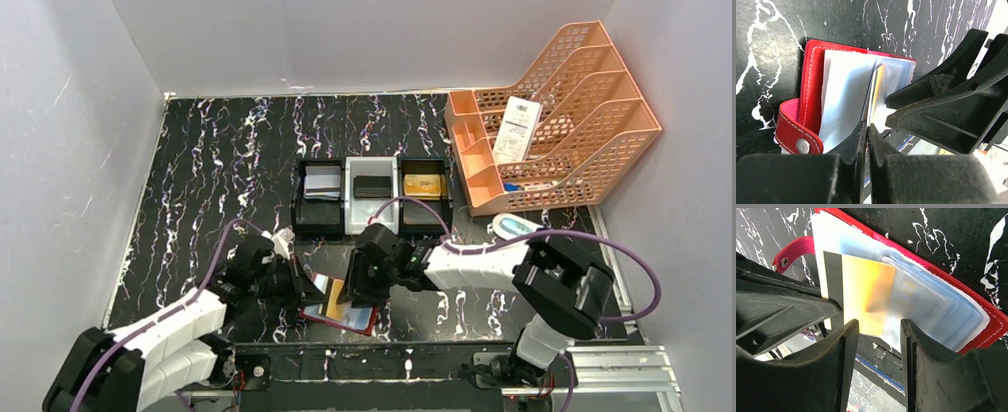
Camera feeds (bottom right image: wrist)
(1) What's the camera depth reading for the orange-gold credit card at x=865, y=285?
Solution: The estimated depth of the orange-gold credit card at x=865, y=285 from the camera is 5.6 in.
(2) What left-right shift would put the TCP in line with the orange-gold credit card at x=865, y=285?
Solution: The off-center distance of the orange-gold credit card at x=865, y=285 from the gripper centerline is 0.4 in left.
